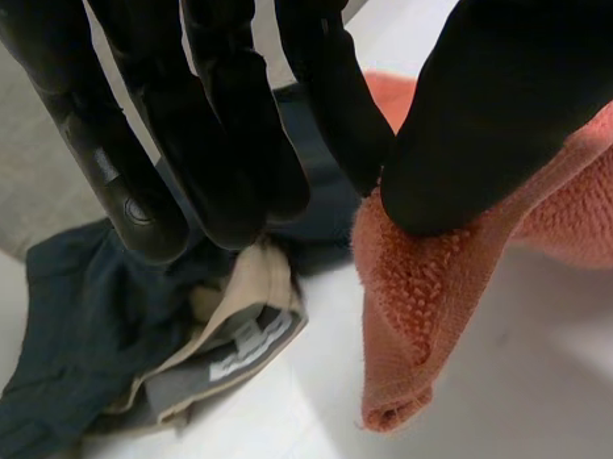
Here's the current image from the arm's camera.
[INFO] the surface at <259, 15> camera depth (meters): 0.720
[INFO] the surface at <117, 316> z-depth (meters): 0.359
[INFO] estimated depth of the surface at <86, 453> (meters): 0.437
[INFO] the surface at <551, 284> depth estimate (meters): 0.220
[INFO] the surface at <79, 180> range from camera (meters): 0.707
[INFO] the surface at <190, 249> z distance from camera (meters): 0.319
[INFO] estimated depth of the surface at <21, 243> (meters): 0.706
